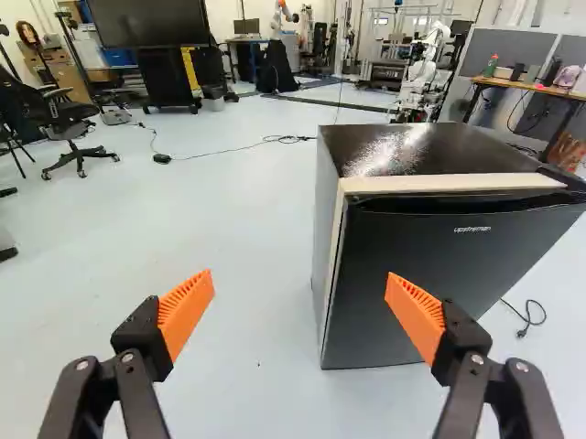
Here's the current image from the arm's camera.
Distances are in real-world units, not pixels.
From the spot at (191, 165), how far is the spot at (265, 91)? Best guess: 4.10 m.
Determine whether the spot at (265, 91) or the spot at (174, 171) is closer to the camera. That's the spot at (174, 171).
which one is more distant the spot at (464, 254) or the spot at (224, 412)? Farther: the spot at (224, 412)
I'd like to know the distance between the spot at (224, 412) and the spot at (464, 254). The distance is about 0.92 m.
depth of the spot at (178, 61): Approximately 3.39 m.
